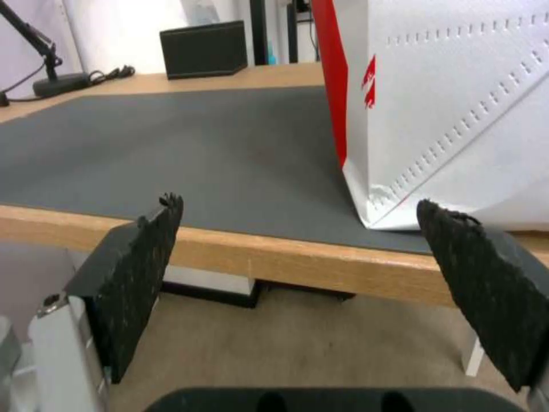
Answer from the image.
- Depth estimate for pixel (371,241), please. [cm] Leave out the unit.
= 21
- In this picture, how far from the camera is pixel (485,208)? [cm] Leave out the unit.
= 19
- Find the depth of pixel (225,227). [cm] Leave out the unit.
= 24
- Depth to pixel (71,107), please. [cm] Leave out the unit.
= 63
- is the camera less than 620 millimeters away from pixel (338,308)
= No.
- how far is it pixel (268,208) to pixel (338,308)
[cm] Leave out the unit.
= 100
